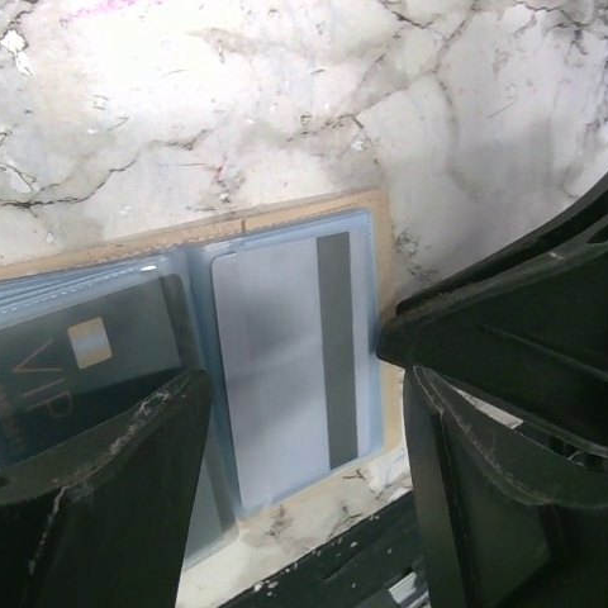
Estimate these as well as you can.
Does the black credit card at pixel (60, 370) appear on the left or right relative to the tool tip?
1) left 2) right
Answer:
1
